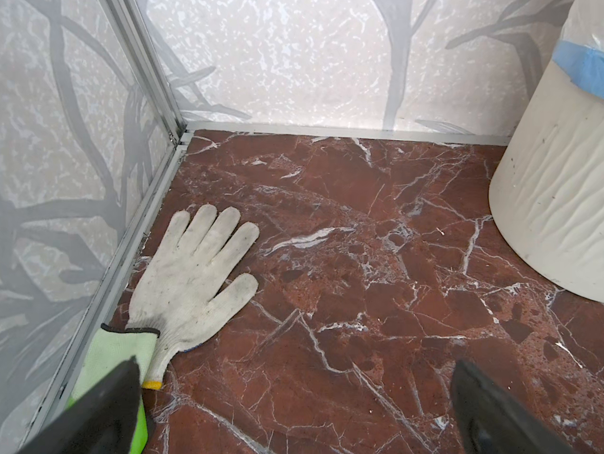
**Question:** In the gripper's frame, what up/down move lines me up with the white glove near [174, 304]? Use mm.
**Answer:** Go 186 millimeters down.

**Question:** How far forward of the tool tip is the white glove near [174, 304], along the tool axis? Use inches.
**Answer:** 8.8 inches forward.

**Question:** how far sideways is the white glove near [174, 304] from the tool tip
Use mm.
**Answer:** I'd say 138 millimeters to the left.

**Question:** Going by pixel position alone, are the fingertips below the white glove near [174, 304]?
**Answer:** Yes.

